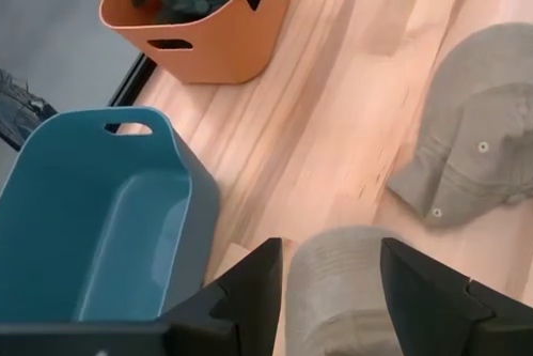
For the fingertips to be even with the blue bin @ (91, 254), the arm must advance 26.5 centimeters.
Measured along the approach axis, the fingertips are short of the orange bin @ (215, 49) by 31.7 centimeters.
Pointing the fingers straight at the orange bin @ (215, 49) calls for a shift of 10.7 centimeters left and 7.8 centimeters up.
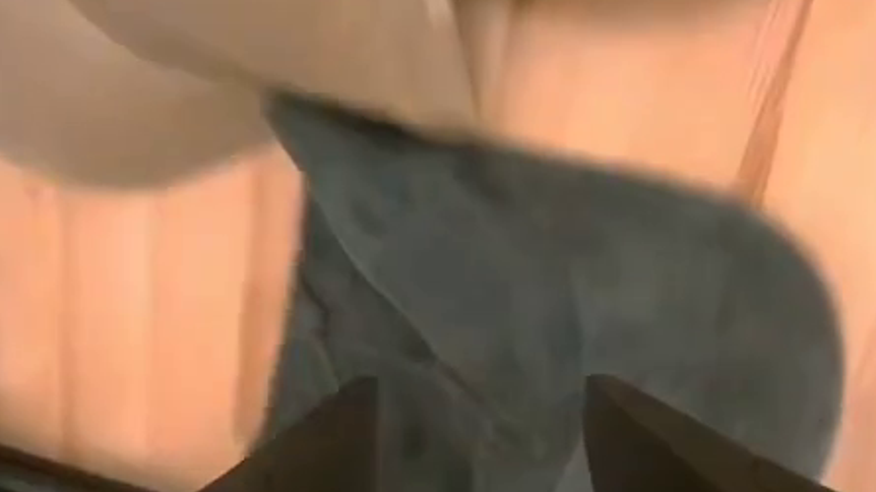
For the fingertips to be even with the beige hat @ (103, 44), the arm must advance 17.6 centimeters.
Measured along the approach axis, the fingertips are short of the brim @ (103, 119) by 17.5 centimeters.
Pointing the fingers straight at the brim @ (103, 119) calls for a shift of 14.6 centimeters left and 3.1 centimeters up.
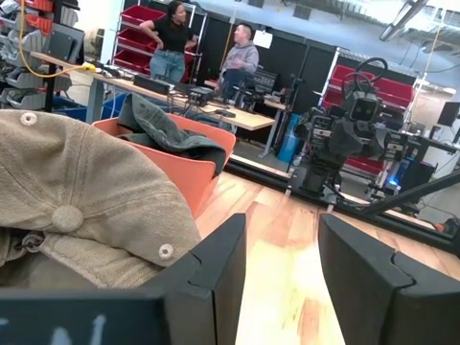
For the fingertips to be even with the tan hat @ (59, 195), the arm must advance 7.3 centimeters.
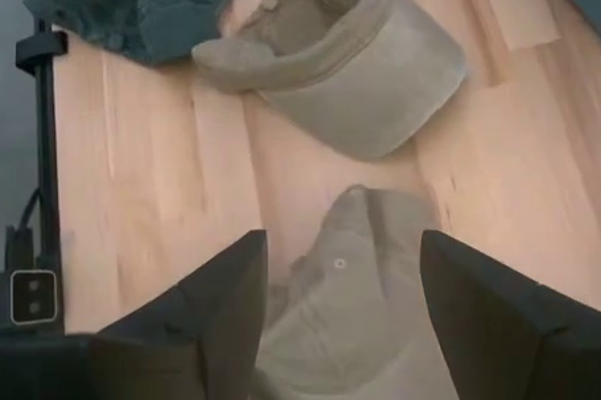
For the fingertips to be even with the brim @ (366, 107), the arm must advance 23.0 centimeters.
